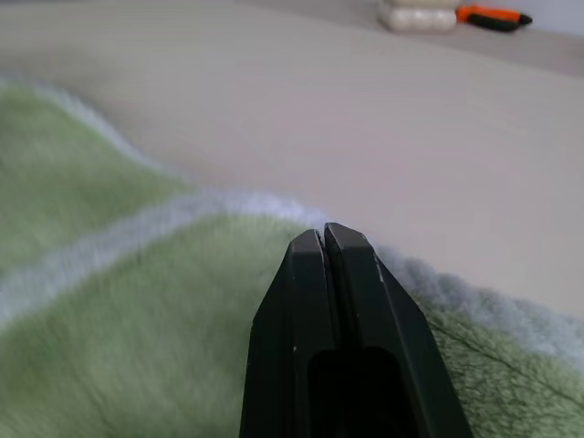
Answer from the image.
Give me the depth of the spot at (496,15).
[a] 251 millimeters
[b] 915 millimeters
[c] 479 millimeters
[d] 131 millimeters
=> [c]
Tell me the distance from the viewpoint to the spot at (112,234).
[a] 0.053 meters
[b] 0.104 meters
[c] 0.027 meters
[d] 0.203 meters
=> [b]
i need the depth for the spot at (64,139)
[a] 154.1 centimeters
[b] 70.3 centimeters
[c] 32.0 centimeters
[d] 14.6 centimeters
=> [d]
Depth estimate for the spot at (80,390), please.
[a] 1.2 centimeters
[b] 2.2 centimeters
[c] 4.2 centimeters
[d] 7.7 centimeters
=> [d]
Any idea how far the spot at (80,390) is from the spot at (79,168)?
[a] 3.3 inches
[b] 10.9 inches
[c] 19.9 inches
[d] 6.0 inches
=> [a]
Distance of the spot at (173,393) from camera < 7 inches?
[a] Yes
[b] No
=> [a]
